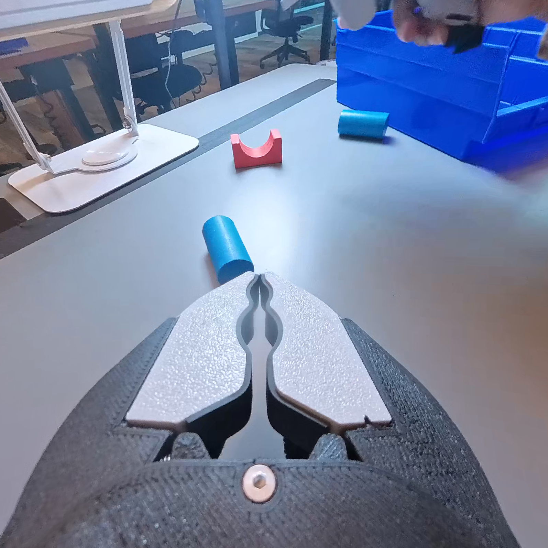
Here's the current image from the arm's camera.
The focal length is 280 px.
depth of the surface at column 286, row 166
[cm]

36.0 cm

Find the depth of the surface at column 534, row 254. [cm]

23.6 cm

If I'm looking through this camera, how far away is the surface at column 535, row 160 (cm)?

34.0 cm

